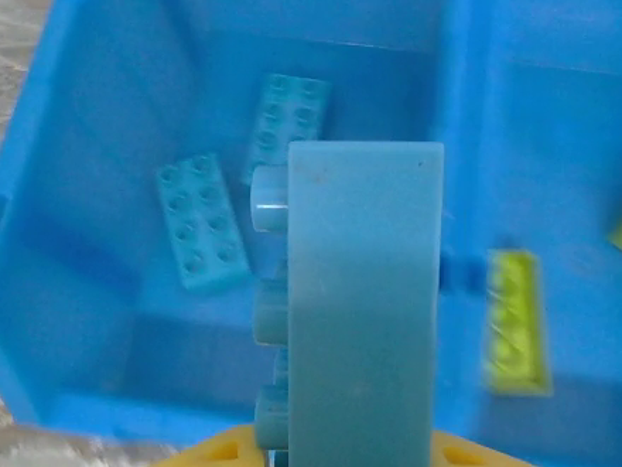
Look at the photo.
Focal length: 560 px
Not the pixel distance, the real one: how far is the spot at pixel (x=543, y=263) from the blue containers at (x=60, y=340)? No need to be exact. 22 cm
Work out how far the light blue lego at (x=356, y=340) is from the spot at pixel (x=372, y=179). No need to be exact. 2 cm
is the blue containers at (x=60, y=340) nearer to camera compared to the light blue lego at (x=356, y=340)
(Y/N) N
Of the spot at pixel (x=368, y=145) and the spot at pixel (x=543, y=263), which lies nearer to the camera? The spot at pixel (x=368, y=145)
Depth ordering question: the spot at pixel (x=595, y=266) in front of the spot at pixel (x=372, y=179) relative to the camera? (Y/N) N
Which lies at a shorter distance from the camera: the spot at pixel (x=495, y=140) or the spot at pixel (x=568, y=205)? The spot at pixel (x=495, y=140)
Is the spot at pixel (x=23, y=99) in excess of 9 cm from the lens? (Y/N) Y
